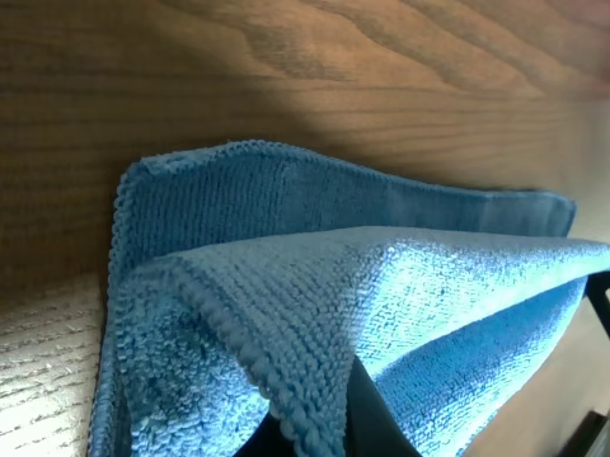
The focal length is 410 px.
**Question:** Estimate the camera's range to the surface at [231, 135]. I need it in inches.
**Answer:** Approx. 4.6 in.

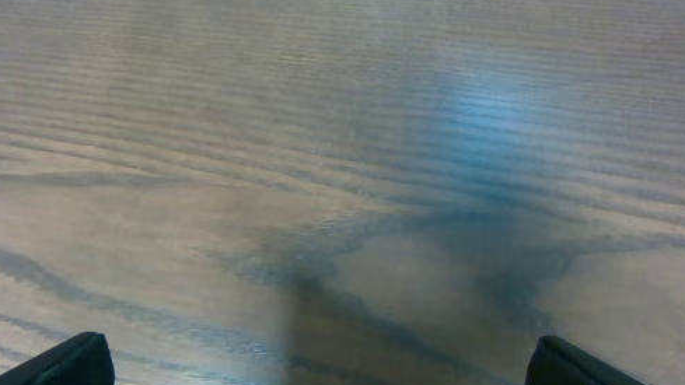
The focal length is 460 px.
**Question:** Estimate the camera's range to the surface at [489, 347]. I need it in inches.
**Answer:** Approx. 7.5 in.

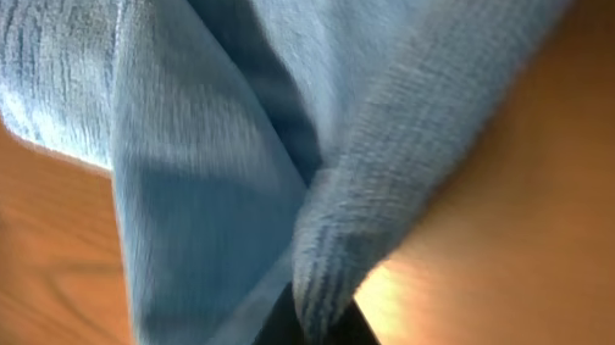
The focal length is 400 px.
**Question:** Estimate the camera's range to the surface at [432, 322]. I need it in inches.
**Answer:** Approx. 7.0 in.

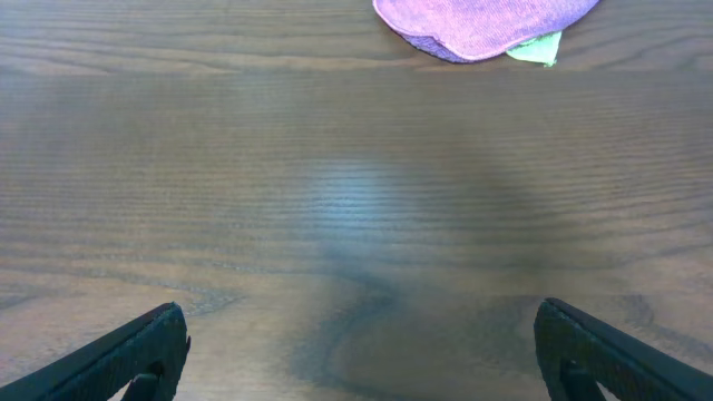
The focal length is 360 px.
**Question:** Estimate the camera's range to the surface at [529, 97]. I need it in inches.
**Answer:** Approx. 10.6 in.

